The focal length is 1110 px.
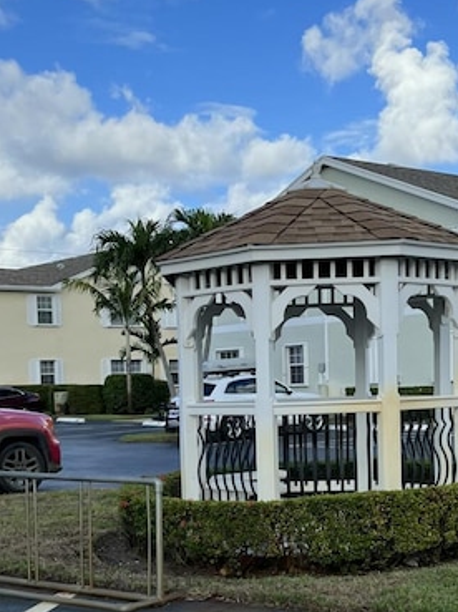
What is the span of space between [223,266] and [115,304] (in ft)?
98.3

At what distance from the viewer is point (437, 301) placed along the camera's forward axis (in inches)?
423

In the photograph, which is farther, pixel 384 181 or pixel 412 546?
pixel 384 181

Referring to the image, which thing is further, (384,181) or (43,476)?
(384,181)

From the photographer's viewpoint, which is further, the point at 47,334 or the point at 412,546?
the point at 47,334

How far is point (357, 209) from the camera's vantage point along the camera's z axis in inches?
399

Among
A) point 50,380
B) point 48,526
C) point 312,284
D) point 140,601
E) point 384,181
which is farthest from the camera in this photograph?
point 50,380

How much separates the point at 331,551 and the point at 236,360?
2619 cm

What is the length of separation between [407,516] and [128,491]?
2766 millimetres

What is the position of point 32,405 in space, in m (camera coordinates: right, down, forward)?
(-7.66, 3.87, 43.07)

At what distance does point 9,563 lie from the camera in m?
9.48

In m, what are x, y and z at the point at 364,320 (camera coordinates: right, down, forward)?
(1.46, 0.17, 12.12)

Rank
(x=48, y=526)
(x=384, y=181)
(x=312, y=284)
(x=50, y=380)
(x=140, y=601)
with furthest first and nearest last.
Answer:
(x=50, y=380), (x=384, y=181), (x=48, y=526), (x=312, y=284), (x=140, y=601)

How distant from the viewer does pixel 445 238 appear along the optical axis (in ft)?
32.9

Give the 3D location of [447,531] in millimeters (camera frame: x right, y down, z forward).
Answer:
(1822, 1878, 9160)

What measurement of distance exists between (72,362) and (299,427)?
1579 inches

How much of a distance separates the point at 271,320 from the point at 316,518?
177 cm

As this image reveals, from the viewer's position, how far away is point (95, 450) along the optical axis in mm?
25312

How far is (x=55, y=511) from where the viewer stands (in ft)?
41.5

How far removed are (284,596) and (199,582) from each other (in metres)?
0.93

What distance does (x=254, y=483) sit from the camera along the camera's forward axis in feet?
32.6

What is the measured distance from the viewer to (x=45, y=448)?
50.3 ft

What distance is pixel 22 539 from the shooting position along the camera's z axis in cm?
1060
